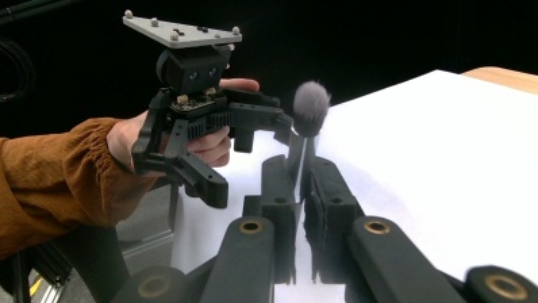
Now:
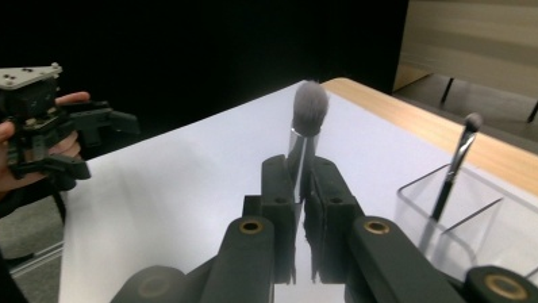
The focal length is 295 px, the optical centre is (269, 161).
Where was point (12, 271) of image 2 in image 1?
[124, 252]
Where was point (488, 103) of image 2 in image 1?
out of view
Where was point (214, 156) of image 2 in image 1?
[333, 148]
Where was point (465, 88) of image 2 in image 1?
out of view
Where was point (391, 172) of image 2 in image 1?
out of view
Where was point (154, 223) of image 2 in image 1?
hidden
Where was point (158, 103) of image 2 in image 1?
hidden
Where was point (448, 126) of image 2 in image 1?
out of view
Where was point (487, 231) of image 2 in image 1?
out of view
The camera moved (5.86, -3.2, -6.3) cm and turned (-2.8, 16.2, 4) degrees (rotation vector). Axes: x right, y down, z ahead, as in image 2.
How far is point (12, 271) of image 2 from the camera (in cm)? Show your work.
Same point in image 1: (124, 252)
Lens distortion: small
Corrected for the turn = (124, 252) rotated by (2.8, -16.2, -4) degrees = (12, 268)
Shift in y = 268 - 271 = -3 px, too small to triangulate
Depth ~ 121.6 cm
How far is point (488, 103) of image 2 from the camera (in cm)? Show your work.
Same point in image 1: out of view, so can't triangulate
Depth ~ 159.6 cm
